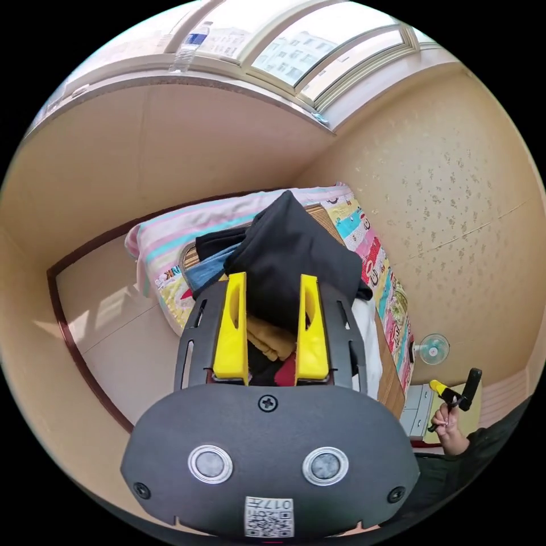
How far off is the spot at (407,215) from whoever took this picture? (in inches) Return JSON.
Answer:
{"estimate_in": 43.5}
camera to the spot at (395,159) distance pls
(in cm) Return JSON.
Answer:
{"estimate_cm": 95.1}
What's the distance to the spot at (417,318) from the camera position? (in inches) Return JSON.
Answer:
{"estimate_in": 52.8}
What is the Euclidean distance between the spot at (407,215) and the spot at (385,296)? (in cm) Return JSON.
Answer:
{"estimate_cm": 81.0}
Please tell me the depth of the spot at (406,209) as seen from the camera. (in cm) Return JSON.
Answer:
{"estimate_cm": 108.9}
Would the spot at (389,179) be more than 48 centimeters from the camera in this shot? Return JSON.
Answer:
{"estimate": true}
